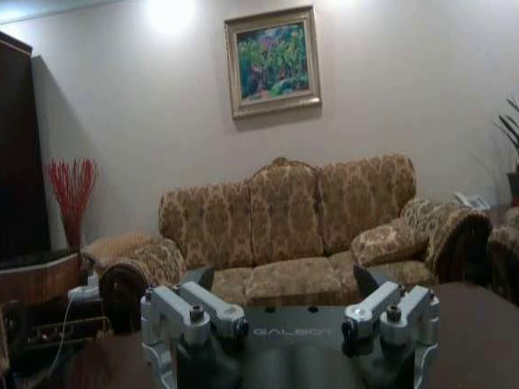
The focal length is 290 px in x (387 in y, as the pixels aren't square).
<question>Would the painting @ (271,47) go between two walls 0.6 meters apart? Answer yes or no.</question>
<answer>No</answer>
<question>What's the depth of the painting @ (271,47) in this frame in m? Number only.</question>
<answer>2.61</answer>
